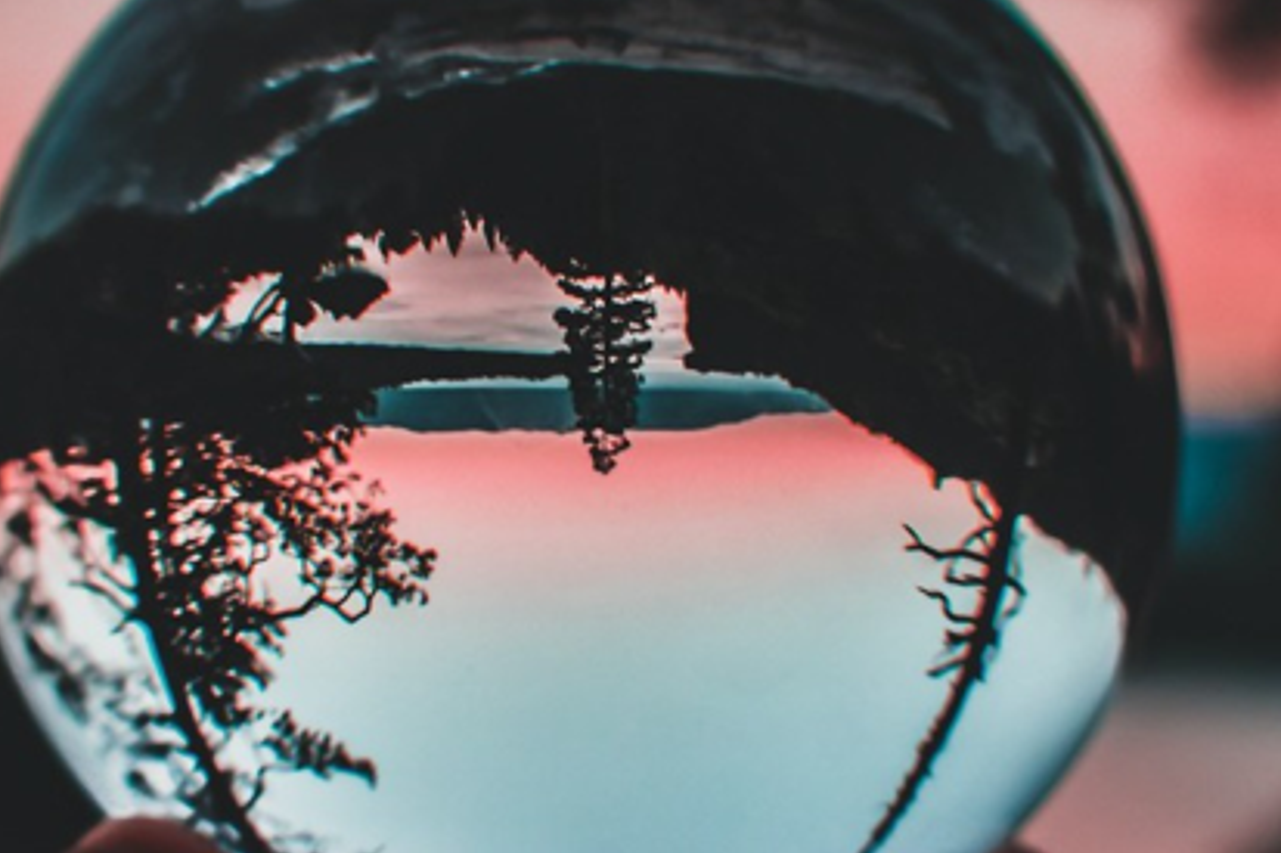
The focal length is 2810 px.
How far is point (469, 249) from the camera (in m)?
0.178
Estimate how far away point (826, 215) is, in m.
0.183
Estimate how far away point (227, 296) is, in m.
0.182
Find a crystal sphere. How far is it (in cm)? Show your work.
Location: (575, 410)
Edges: (26, 159), (1115, 662)
Size in pixels = sqrt((1115 - 26)**2 + (662 - 159)**2) = 1200 px
Actual size ~ 7.9 cm
Depth = focal length * actual size / size in pixels = 2810 * 7.9 / 1200 = 18.5 cm
